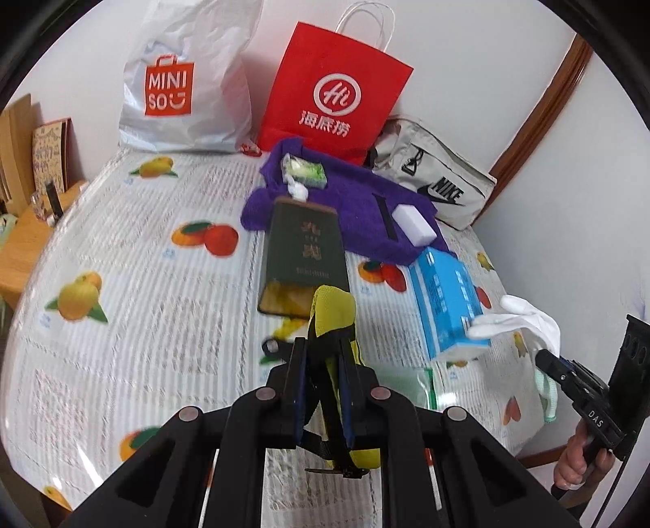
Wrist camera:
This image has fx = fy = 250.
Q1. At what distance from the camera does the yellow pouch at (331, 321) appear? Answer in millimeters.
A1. Approximately 114 millimeters

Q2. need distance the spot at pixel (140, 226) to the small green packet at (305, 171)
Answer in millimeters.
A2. Approximately 267 millimeters

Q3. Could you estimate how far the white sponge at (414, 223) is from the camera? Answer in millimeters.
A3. Approximately 419 millimeters

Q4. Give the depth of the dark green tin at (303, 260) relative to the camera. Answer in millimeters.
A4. Approximately 227 millimeters

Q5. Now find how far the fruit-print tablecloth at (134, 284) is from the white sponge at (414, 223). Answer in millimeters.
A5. Approximately 434 millimeters

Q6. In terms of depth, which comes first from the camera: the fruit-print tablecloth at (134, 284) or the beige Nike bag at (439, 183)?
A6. The fruit-print tablecloth

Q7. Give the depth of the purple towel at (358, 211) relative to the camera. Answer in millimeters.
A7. Approximately 419 millimeters

